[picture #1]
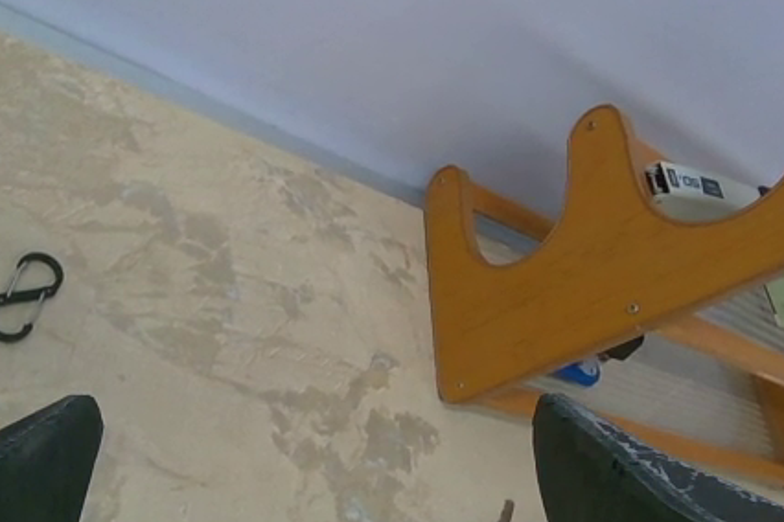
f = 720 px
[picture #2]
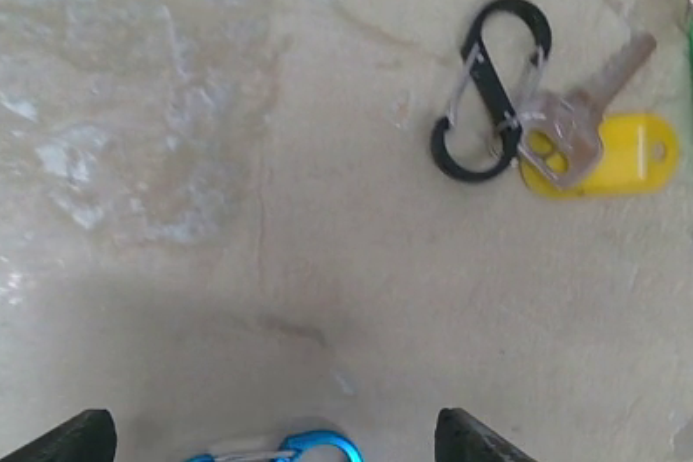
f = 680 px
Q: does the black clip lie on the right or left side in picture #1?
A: left
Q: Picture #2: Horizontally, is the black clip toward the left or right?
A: right
